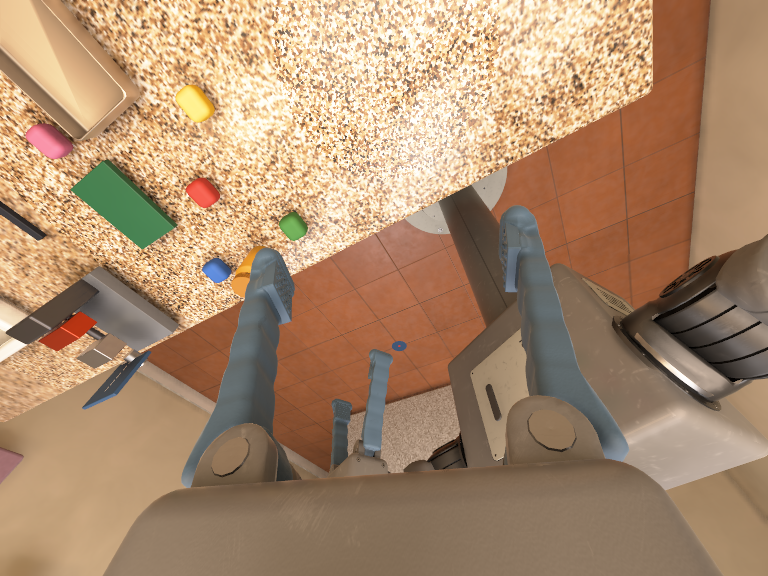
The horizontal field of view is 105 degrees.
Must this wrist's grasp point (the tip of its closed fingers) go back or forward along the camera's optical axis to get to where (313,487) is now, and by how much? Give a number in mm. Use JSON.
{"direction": "back", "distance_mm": 120}

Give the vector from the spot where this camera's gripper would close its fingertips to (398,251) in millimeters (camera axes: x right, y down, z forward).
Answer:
(79, -185, 1487)

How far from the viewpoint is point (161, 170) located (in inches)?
20.50

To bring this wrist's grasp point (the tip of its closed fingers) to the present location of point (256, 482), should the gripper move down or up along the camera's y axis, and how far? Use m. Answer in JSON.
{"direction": "down", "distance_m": 0.066}

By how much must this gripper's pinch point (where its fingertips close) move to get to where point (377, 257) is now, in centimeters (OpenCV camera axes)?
(-4.1, -15.3, 151.2)

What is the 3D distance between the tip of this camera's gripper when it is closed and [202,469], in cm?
13.2

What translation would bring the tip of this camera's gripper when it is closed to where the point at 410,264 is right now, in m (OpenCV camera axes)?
(0.152, -0.115, 1.540)

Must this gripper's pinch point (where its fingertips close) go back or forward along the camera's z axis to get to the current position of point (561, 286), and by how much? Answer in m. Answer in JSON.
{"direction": "forward", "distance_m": 0.275}

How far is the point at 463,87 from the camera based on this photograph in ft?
1.460

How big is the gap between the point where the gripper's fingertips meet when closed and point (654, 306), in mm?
356

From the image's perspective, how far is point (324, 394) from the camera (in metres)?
2.521

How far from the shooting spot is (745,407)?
176.0 centimetres

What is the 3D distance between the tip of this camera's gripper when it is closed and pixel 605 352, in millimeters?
337

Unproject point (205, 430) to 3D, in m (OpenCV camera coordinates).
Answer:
(-0.051, 0.041, 0.084)

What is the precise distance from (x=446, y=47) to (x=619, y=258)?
1798mm

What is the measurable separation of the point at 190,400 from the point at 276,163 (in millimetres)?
2641

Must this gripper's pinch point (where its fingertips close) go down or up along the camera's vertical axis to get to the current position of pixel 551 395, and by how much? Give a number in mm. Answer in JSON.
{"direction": "down", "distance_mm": 49}

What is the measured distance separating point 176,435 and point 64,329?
2.234 metres

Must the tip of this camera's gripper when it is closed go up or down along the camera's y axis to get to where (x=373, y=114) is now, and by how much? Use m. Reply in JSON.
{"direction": "up", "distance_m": 0.254}

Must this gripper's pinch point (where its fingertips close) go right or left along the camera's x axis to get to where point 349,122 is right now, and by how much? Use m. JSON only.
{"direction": "left", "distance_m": 0.059}
